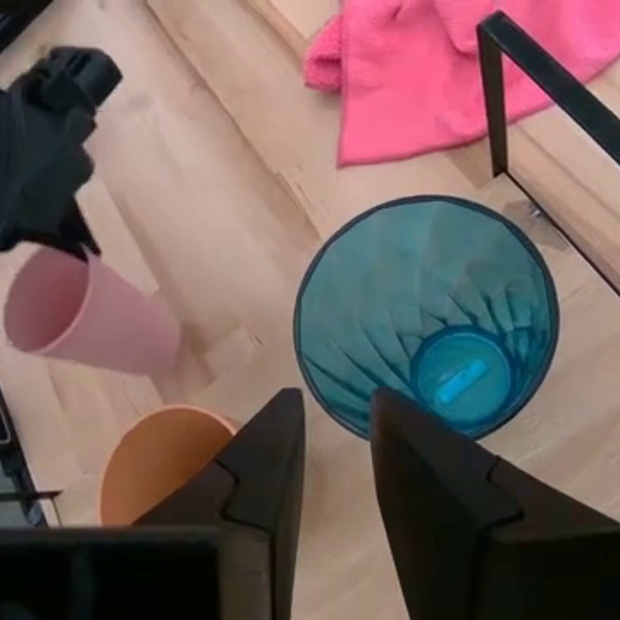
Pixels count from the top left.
Determine the distance from the cup @ <83, 319> to the pink cloth @ <393, 54>.
Answer:
12.5 in
camera to the pink cloth distance pls
Answer:
17.7 in
To grasp the cup @ <83, 319>, what opening width is needed?
Answer:
2.7 in
